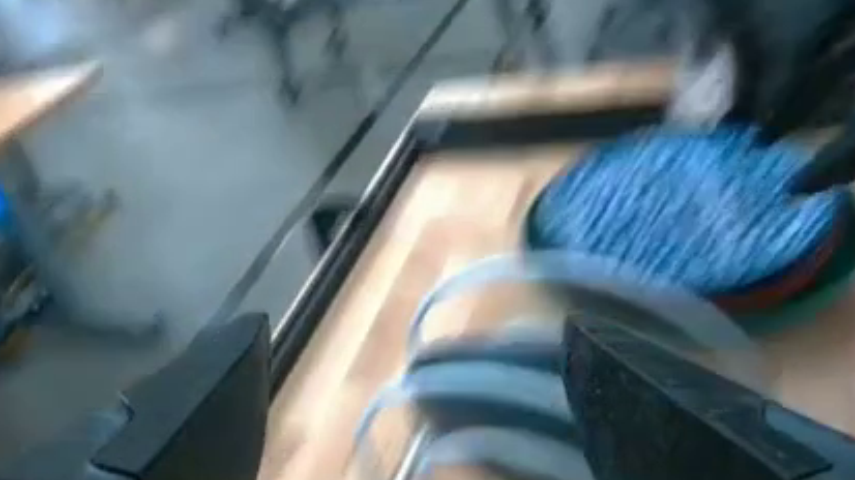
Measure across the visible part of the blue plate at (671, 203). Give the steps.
True size ≈ 21.0 cm
Edges: (571, 166), (823, 241)
Size in the image = sqrt((823 - 571)^2 + (241 - 166)^2) = 263 px
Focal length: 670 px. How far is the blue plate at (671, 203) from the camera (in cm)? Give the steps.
Depth = focal length * true size / size in the image = 670 * 21.0 / 263 = 53.5 cm
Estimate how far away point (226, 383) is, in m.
0.079
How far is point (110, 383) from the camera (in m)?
2.031
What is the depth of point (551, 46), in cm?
296.7
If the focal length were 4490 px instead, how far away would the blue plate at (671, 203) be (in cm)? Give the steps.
Depth = focal length * true size / size in the image = 4490 * 21.0 / 263 = 358.5 cm
